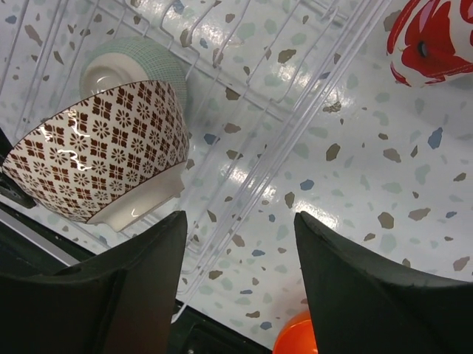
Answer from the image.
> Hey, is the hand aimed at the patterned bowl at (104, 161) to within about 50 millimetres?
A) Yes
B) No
B) No
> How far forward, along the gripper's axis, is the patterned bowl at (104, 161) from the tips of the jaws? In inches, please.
0.8 inches
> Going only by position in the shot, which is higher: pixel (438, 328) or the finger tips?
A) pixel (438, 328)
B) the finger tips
B) the finger tips
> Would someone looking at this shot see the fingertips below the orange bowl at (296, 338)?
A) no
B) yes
A) no
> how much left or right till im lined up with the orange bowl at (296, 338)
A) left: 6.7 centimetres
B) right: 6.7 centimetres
B) right: 6.7 centimetres
